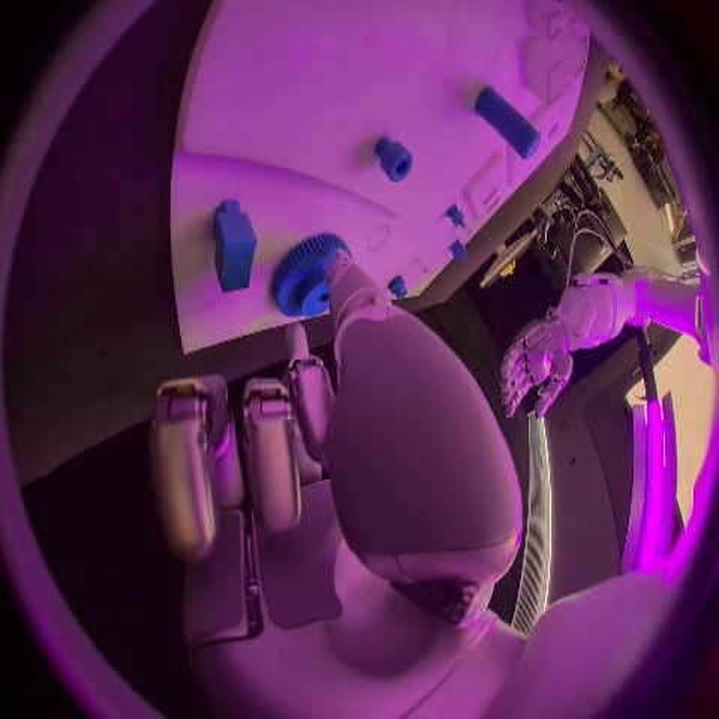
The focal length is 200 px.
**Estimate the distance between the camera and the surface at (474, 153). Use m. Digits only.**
0.12

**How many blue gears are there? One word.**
One

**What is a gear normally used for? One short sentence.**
It passes turning motion from one part of a machine to another.

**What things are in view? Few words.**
Robot hands, blue gear, other blue parts, pale board

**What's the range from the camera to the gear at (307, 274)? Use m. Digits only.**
0.12

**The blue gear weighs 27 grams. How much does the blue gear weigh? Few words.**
27 grams

